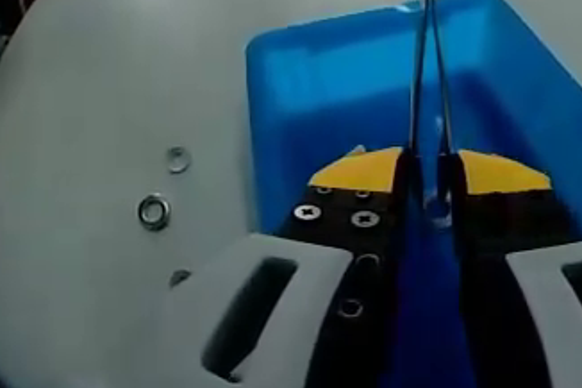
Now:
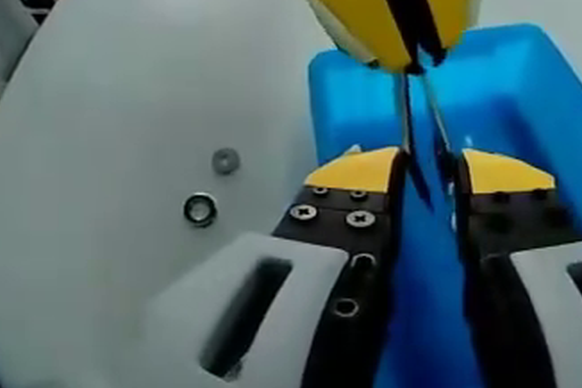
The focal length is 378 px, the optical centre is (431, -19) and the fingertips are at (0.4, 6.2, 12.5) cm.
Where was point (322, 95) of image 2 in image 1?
[261, 78]
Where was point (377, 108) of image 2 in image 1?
[327, 92]
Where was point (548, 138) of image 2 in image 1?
[518, 111]
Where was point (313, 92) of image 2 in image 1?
[250, 75]
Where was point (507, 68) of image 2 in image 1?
[466, 39]
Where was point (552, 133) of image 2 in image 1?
[521, 105]
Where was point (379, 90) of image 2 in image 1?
[326, 71]
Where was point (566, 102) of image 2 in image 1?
[534, 72]
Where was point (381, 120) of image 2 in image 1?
[332, 106]
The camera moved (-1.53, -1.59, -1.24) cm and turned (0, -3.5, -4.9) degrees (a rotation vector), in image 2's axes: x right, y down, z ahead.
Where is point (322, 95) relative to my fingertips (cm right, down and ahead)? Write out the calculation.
Match in image 1: (261, 78)
Lens distortion: too large to triangulate
Estimated depth ≈ 15.1 cm
Right of the camera ≈ -4.6 cm
Down from the camera ≈ 4.8 cm
Offset = (right, down, depth) - fingertips = (-4.6, 4.8, 15.1) - (0.4, 6.2, 12.5) = (-5.0, -1.4, 2.6) cm
Between the fingers? no
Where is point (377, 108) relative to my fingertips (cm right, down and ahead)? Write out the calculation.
Match in image 1: (327, 92)
Lens distortion: too large to triangulate
Estimated depth ≈ 18.6 cm
Right of the camera ≈ -2.8 cm
Down from the camera ≈ 6.5 cm
Offset = (right, down, depth) - fingertips = (-2.8, 6.5, 18.6) - (0.4, 6.2, 12.5) = (-3.2, 0.3, 6.1) cm
Between the fingers? no
